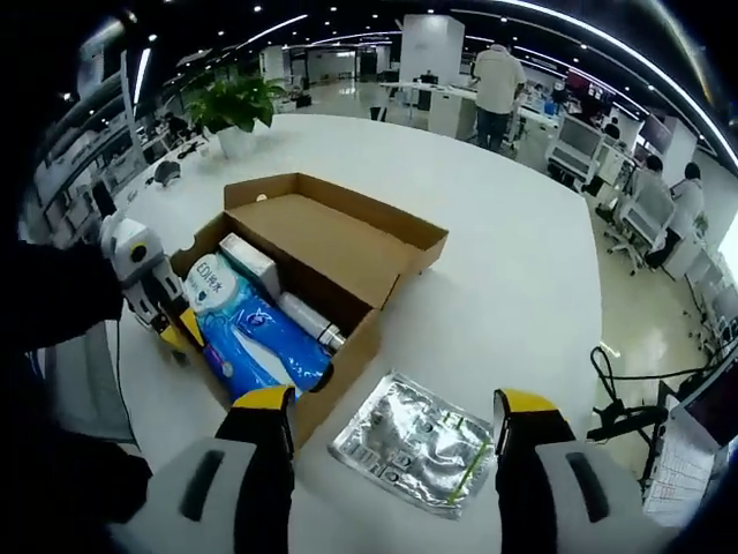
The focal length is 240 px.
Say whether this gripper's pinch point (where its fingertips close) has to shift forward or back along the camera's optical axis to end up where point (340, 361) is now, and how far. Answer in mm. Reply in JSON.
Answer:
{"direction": "forward", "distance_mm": 60}

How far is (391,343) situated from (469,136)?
131.52 inches

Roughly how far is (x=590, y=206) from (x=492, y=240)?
3.269 meters

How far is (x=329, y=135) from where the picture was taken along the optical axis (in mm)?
759

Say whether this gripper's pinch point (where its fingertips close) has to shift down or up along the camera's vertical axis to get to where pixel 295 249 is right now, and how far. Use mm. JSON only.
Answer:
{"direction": "up", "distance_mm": 91}

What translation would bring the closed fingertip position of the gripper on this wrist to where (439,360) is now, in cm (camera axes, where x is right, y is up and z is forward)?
(5.0, -3.7, 14.3)

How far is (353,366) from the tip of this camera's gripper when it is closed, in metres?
0.105

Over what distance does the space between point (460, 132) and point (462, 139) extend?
0.139m

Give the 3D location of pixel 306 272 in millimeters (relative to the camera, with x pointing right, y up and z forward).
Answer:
(-86, 10, 246)

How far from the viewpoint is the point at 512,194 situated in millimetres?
536

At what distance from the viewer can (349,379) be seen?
0.745 ft

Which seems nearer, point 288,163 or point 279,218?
point 279,218

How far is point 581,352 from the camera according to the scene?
0.271m

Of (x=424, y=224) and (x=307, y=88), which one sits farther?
(x=307, y=88)

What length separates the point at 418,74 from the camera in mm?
3857

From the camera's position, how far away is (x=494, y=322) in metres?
0.305

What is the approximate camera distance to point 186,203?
49.2 centimetres

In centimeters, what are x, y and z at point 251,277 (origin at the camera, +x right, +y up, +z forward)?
(-17.2, 0.6, 27.4)

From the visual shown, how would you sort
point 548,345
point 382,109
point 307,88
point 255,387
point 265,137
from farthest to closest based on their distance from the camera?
point 307,88, point 382,109, point 265,137, point 548,345, point 255,387

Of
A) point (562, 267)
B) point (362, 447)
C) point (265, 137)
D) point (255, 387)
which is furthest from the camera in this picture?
point (265, 137)

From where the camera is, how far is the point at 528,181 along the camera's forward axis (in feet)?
1.988

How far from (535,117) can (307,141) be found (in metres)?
2.804

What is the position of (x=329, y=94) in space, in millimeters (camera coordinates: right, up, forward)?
(-1474, 4718, 4623)

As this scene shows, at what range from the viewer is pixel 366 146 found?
2.234ft

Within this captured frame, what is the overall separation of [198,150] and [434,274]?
53.01 inches

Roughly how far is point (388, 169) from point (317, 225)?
340 millimetres
